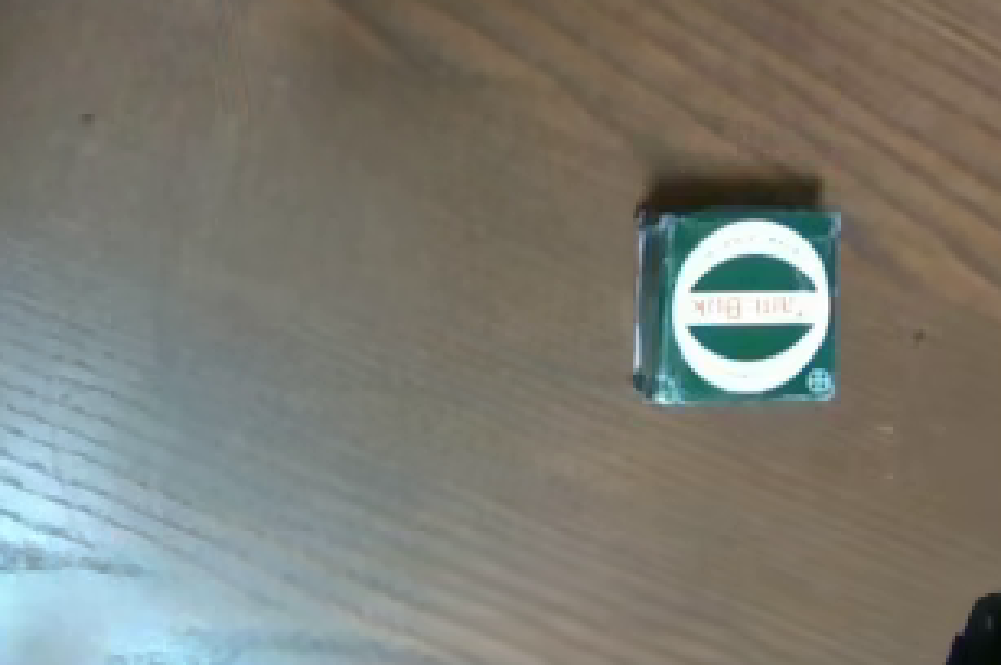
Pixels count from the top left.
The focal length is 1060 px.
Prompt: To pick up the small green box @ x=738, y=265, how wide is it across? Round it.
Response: 0.07 meters

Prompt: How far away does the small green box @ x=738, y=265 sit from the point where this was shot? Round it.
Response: 0.34 meters

